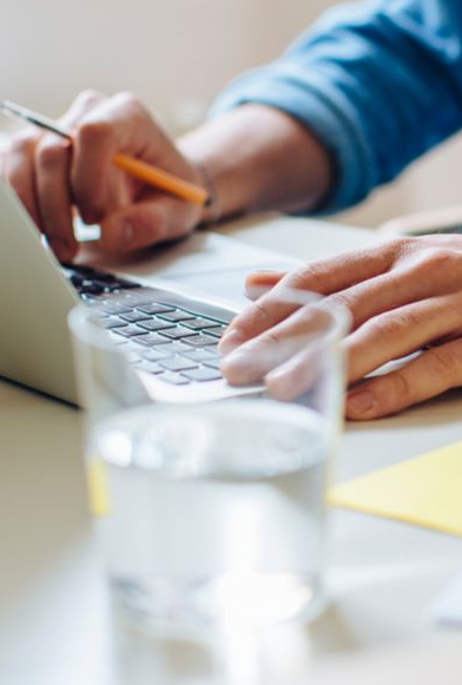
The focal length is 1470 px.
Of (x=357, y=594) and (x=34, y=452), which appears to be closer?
(x=357, y=594)

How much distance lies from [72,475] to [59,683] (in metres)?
0.17

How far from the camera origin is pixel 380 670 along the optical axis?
0.53 meters

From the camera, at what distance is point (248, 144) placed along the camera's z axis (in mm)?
1148

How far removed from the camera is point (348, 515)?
564mm

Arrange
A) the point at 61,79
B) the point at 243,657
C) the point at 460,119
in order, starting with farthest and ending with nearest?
the point at 61,79 → the point at 460,119 → the point at 243,657

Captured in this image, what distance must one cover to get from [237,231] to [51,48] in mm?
852

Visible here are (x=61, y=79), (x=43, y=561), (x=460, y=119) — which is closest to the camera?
(x=43, y=561)

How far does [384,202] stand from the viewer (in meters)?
2.09

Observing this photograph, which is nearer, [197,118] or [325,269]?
[325,269]

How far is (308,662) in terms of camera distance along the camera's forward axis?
45 cm

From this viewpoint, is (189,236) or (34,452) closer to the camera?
(34,452)

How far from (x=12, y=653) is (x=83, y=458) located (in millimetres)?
167

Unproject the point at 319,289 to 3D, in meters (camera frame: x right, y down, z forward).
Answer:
(0.04, -0.03, 0.74)

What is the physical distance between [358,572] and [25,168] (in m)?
0.54

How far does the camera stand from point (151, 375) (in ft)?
2.25

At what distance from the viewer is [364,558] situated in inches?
20.7

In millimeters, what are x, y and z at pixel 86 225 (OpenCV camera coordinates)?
(-98, -80, 1000)

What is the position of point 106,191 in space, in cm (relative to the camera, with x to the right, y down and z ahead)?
(-8, -10, 98)

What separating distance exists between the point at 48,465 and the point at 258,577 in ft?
0.61

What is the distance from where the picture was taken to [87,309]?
77 cm

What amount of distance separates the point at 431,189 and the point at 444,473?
59.9 inches

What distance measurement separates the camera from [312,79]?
1238 mm
